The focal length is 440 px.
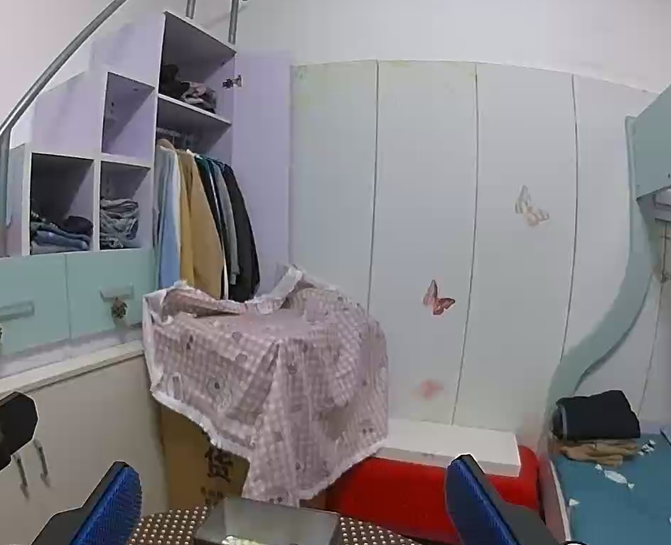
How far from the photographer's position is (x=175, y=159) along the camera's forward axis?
1.42 m

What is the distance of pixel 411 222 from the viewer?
5.603 feet

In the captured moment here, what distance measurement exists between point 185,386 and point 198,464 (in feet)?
0.86

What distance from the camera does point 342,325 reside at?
4.750 ft

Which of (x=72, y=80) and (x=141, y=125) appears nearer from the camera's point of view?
(x=72, y=80)

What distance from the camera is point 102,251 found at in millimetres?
1161

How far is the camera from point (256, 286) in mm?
1775

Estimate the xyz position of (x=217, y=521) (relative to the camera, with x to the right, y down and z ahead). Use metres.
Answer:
(-0.126, 0.270, 0.413)

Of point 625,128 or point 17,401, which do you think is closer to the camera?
point 17,401

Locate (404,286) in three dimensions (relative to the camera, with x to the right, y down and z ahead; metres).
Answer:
(0.271, 0.052, 1.730)

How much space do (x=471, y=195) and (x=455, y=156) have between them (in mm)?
164

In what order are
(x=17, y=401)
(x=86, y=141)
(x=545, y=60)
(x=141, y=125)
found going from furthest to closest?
(x=545, y=60), (x=141, y=125), (x=86, y=141), (x=17, y=401)

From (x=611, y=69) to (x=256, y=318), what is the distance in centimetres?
174.1

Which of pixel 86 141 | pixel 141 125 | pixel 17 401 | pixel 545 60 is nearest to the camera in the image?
pixel 17 401

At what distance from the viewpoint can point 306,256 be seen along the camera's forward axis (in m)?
1.84

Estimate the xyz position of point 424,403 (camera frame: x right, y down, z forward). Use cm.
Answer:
(37.2, 52.4, 171.3)

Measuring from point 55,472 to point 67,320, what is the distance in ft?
1.36

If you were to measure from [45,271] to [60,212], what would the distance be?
30.6 centimetres

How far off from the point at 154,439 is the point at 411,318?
1057 millimetres

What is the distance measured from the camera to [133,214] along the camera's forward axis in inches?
53.79

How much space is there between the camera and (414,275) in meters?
1.71

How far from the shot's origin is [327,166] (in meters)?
1.80

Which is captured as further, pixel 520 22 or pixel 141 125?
pixel 520 22
